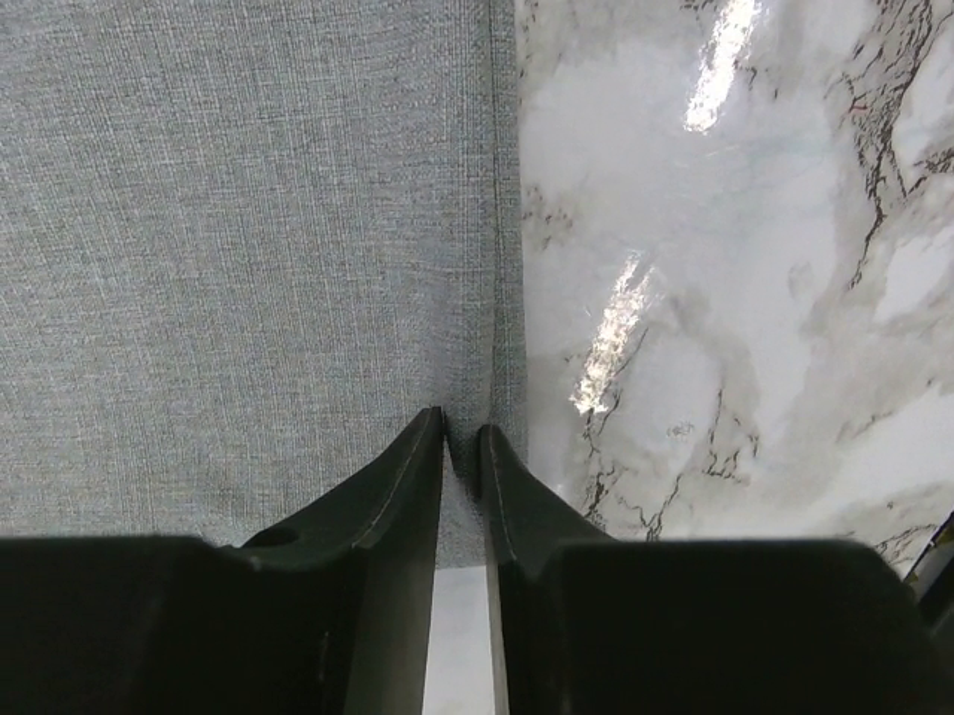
How far laterally do the gripper fingers have to travel to be aligned with the cloth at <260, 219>?
Options: 5 centimeters to the right | 5 centimeters to the left
5 centimeters to the left
What's the approach-axis offset to the cloth from the fingertips?
Options: 9 centimeters | 1 centimeter | 2 centimeters | 4 centimeters
4 centimeters
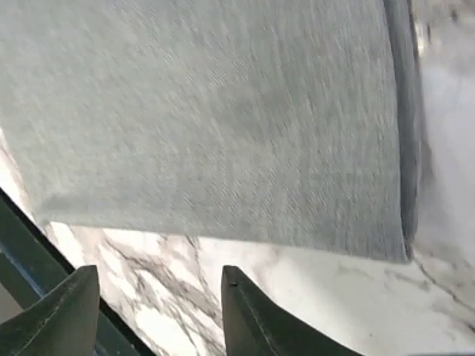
How far laterally do the gripper fingers have to travel to be aligned with the cloth at <190, 77>? Round it.
1 centimeter to the right
What's the approach-axis offset to the cloth at <190, 77> from the fingertips?
Options: 13 centimeters | 9 centimeters
9 centimeters
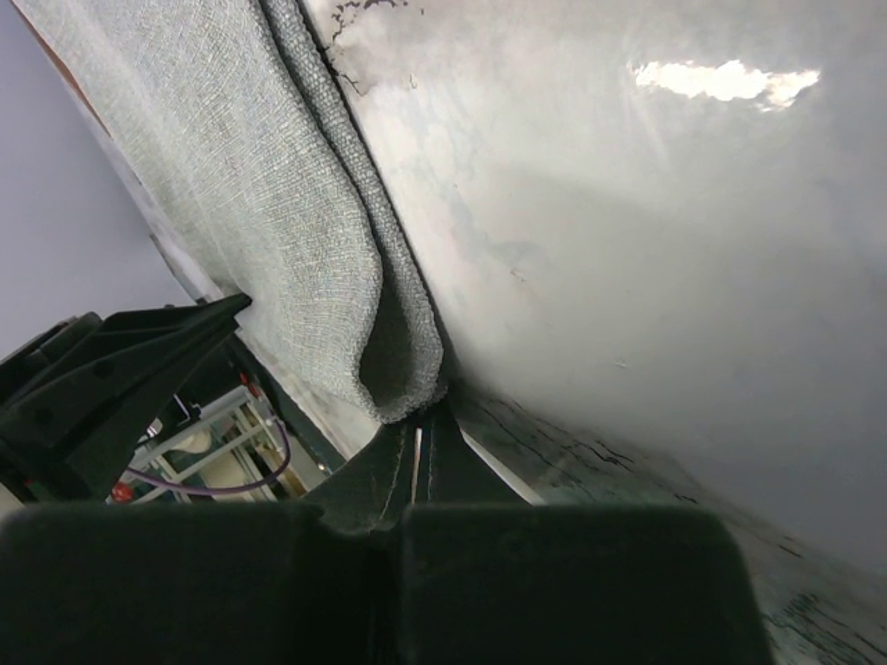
How far laterally do the gripper fingers have to travel to be aligned with the cloth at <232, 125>?
Options: 5 centimeters to the left | 5 centimeters to the right
5 centimeters to the left
What's the approach-axis offset to the cloth from the fingertips?
Options: 2 centimeters | 1 centimeter | 3 centimeters | 5 centimeters
5 centimeters
